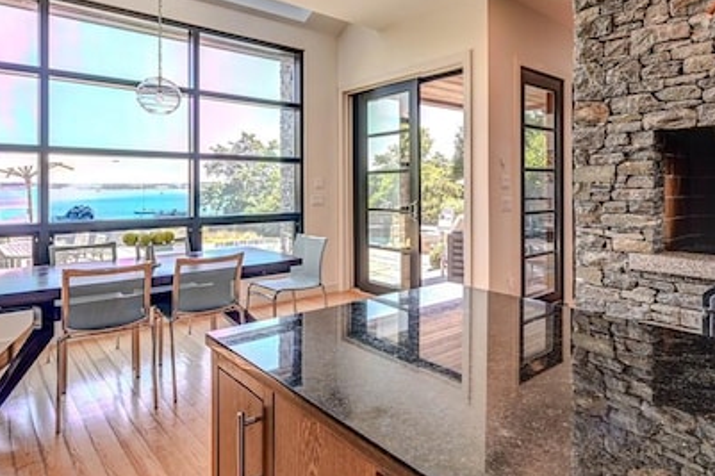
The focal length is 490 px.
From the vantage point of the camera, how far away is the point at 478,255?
12.8 ft

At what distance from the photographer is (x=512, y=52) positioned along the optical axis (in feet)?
12.8

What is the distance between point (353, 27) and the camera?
496 cm

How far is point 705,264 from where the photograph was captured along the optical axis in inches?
84.9

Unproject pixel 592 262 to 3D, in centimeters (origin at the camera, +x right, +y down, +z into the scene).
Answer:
(122, 12, 253)

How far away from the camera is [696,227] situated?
2555 millimetres

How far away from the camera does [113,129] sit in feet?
13.1

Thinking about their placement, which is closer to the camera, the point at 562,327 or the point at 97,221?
the point at 562,327

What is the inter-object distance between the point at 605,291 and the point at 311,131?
3418 millimetres

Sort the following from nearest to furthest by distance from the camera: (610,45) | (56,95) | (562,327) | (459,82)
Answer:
1. (562,327)
2. (610,45)
3. (56,95)
4. (459,82)

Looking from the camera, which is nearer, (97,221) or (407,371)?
(407,371)

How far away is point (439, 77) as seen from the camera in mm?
4267

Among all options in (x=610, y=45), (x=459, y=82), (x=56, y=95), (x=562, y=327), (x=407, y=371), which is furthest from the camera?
(x=459, y=82)

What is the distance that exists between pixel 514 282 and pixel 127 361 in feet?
9.79

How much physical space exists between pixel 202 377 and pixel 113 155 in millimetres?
2052

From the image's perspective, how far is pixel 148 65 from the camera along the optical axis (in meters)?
4.11

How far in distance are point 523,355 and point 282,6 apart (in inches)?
182

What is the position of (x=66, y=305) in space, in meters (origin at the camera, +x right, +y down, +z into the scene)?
(-1.42, 0.32, 2.45)

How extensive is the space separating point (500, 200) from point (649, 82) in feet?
5.71

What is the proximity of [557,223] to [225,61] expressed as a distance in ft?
11.6

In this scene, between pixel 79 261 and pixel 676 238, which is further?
pixel 79 261

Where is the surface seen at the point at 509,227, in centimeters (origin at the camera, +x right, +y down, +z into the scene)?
(125, -10, 401)

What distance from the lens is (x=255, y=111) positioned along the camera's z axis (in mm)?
4790
